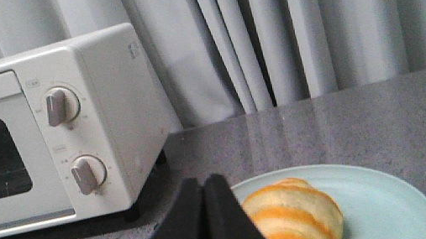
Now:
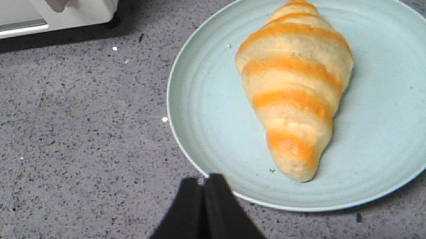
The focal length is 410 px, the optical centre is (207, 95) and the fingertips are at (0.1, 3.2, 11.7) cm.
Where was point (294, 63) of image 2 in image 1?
[282, 210]
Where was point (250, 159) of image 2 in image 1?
out of view
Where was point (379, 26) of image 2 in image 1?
[368, 197]
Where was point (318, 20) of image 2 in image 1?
[306, 186]
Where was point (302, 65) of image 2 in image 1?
[289, 212]
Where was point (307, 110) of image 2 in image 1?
out of view
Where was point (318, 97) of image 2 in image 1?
out of view
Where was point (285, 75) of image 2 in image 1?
[274, 221]
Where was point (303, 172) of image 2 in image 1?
out of view
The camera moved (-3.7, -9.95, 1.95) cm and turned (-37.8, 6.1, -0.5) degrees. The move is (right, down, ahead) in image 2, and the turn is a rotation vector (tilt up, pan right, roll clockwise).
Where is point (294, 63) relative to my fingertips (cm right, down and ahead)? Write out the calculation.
Match in image 1: (282, 210)
Lens distortion: small
With the camera's turn undone = (282, 210) rotated by (37.8, -6.1, 0.5) degrees = (238, -71)
Shift in y = -71 - 63 = -134 px
Pixels from centre = -71 - 95 = -166 px
Depth = (focal length × move down - pixels from centre × move ahead) / shift = (410 × (-9.95) - (-166) × 1.95) / (-134) = (-4079.5 - (-323.7)) / (-134) = -3755.8 / (-134) = 28.0 cm
Right of the camera = (x - centre x) × depth / focal length = (294 - 207) × 28.0 / 410 = 5.9 cm
Down from the camera = (y - centre y) × depth / focal length = (63 - 95) × 28.0 / 410 = -2.2 cm
Offset = (right, down, depth) - fingertips = (5.9, -2.2, 28.0) - (0.1, 3.2, 11.7) = (5.8, -5.4, 16.3) cm
Would closing now pinch that exact spot? no
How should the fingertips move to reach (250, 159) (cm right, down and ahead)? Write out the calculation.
Match in image 1: out of view, so can't triangulate
Depth ≈ 29.4 cm
Right of the camera = (x - centre x) × depth / focal length = (250 - 207) × 29.4 / 410 = 3.1 cm
Down from the camera = (y - centre y) × depth / focal length = (159 - 95) × 29.4 / 410 = 4.6 cm
Offset = (right, down, depth) - fingertips = (3.1, 4.6, 29.4) - (0.1, 3.2, 11.7) = (3.0, 1.4, 17.7) cm
Would closing now pinch that exact spot? no
